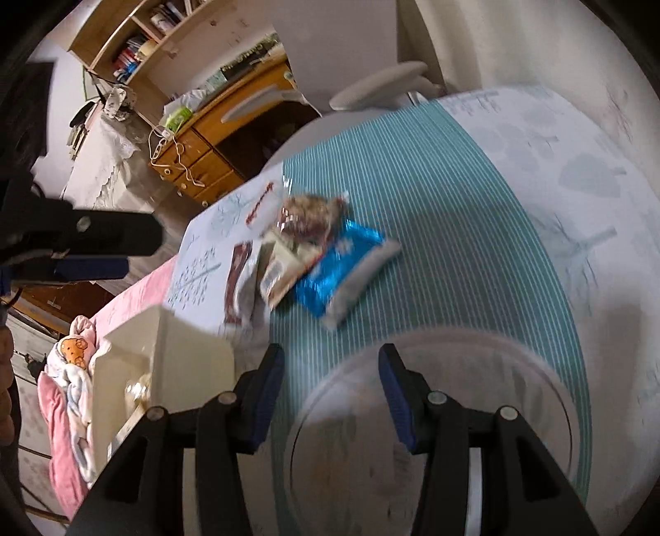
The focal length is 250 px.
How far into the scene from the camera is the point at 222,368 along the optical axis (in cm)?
19.3

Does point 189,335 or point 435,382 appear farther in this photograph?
point 189,335

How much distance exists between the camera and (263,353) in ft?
0.670

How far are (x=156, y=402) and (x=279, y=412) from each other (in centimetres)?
9.3

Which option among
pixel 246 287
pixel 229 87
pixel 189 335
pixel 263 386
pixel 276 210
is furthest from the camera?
pixel 229 87

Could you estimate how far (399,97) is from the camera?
0.487m

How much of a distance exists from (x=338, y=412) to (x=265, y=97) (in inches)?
34.63

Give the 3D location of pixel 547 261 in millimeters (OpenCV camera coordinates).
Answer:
(148, -15, 126)

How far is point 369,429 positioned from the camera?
14.1cm

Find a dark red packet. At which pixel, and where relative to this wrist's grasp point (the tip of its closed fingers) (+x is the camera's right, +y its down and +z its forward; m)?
[238, 280], offset (-0.085, -0.039, 0.091)

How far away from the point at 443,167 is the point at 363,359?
0.589 feet

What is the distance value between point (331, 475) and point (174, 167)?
130.8 cm

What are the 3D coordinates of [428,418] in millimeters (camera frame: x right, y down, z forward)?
(32, 44, 70)

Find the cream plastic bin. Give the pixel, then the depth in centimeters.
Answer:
(186, 363), 15.8 centimeters

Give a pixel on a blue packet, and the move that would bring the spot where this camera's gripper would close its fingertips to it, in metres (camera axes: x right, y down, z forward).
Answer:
[345, 266], offset (0.009, -0.049, 0.052)

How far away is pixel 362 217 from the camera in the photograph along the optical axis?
21.5cm

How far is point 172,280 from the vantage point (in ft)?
1.146

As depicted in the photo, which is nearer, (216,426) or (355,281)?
(216,426)

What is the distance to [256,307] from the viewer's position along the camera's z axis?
0.753 ft

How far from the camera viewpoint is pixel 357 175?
9.55 inches
